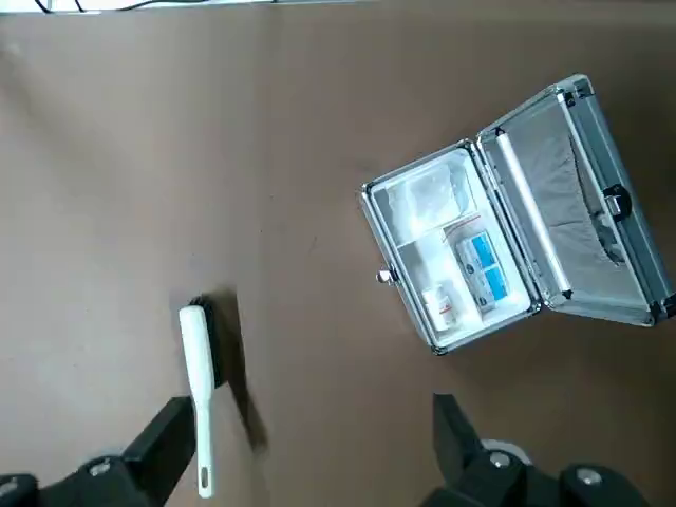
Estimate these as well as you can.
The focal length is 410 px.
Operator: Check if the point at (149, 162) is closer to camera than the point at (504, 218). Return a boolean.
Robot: false
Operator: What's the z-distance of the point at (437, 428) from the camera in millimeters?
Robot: 148 millimetres
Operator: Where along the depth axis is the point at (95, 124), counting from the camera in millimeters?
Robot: 649 millimetres
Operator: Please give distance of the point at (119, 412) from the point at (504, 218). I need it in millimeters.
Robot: 668 millimetres
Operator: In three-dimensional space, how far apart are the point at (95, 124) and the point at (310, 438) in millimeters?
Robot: 616 millimetres
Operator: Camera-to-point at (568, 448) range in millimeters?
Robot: 669 millimetres
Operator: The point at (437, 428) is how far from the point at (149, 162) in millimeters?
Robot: 644 millimetres
